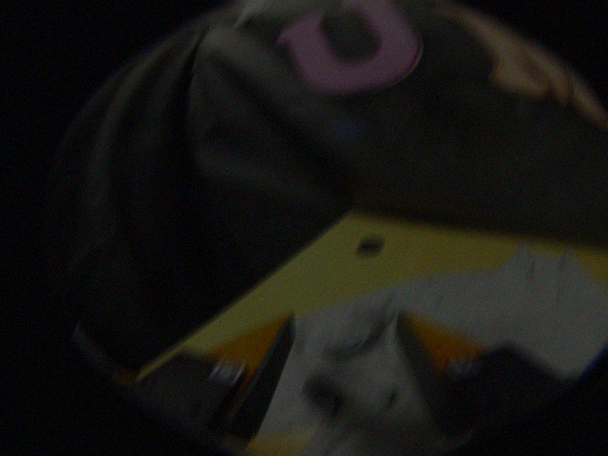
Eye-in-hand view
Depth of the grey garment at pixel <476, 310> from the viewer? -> ~6.2 in.
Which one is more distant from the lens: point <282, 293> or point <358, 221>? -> Point <358, 221>.
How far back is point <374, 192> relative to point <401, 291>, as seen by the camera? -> ~5.7 in.
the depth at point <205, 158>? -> ~19.3 in.
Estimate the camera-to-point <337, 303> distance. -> ~10.5 in.
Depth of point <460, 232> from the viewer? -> ~12.2 in.
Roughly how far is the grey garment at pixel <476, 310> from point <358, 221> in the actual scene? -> ~13.4 in.
